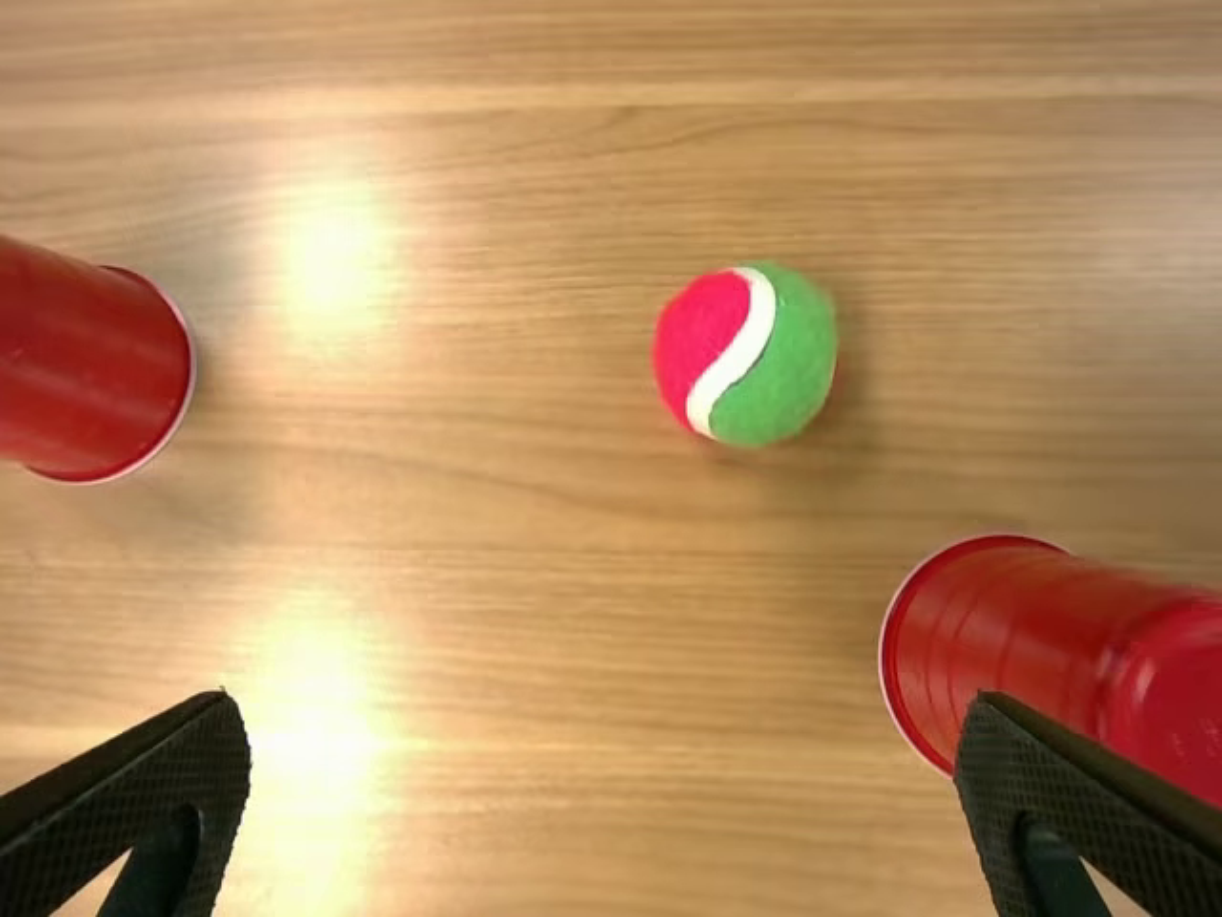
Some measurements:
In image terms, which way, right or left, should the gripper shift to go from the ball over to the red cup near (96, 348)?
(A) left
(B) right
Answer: (A) left
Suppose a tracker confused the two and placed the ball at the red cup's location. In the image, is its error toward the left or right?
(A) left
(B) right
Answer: (A) left
